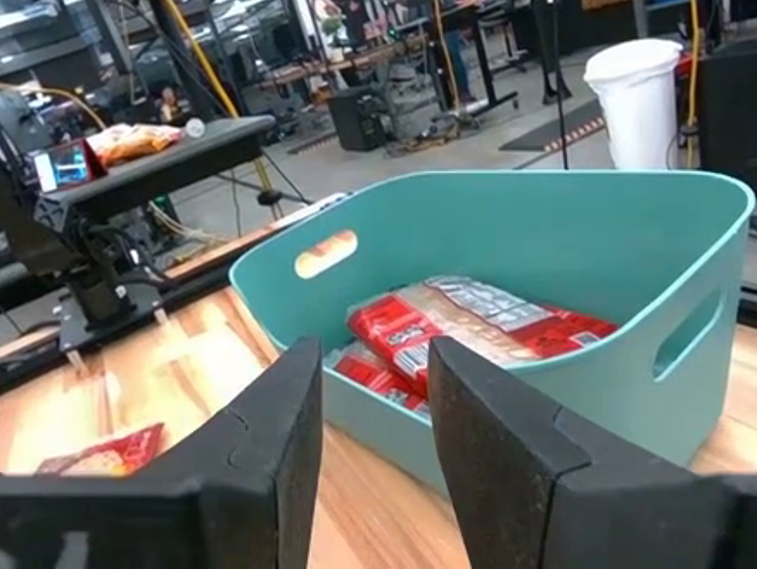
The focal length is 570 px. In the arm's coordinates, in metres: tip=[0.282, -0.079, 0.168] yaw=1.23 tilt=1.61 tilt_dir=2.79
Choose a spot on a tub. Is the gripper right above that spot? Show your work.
Tub: at (591, 241)
Going straight down, the gripper lands: below the image
Gap right in the image: about 0.127 m
Gap up in the image: about 0.234 m
Image right, in the arm's axes = (cos(yaw), sin(yaw)) = (cos(1.23), sin(1.23)) = (0.334, 0.942)
Image up, in the arm's axes = (-sin(yaw), cos(yaw)) = (-0.942, 0.334)
Move = gap right * image right + gap up * image up = 0.127 * (0.334, 0.942) + 0.234 * (-0.942, 0.334) = (-0.178, 0.198) m
New position = tip + move = (0.282, -0.079) + (-0.178, 0.198) = (0.104, 0.119) m
Length of the move = sqrt((-0.178)^2 + 0.198^2) = 0.266 m
Lined up (within 0.02 m)? 0.266 >= 0.02, so no
